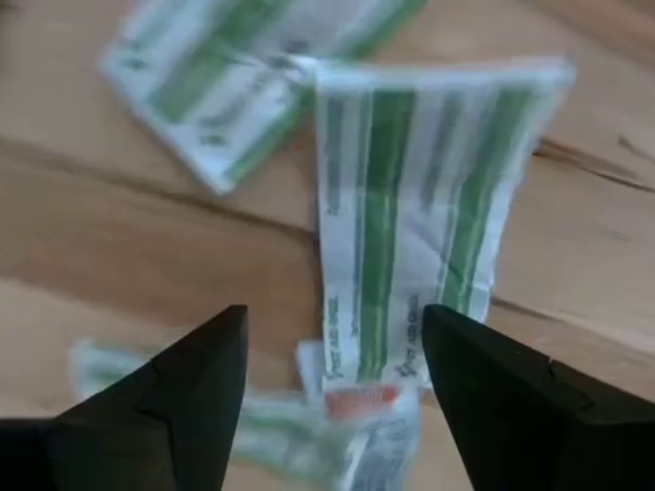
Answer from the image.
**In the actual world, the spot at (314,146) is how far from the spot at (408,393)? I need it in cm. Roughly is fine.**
8 cm.

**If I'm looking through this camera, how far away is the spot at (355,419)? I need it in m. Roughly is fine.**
0.14 m.

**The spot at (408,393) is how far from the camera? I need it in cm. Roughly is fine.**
13 cm.

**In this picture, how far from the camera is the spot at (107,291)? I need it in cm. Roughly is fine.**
11 cm.

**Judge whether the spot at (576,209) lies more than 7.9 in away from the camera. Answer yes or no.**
No.

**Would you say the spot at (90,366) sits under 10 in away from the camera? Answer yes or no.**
Yes.

